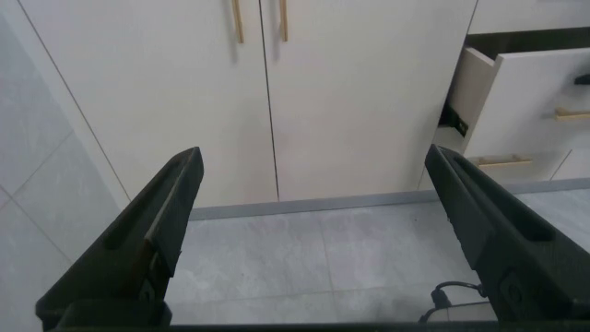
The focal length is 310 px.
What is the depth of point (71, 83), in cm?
59.4
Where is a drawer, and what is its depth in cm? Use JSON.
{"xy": [517, 100], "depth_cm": 57.8}
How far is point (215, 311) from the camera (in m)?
0.76
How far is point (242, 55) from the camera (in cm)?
58.7
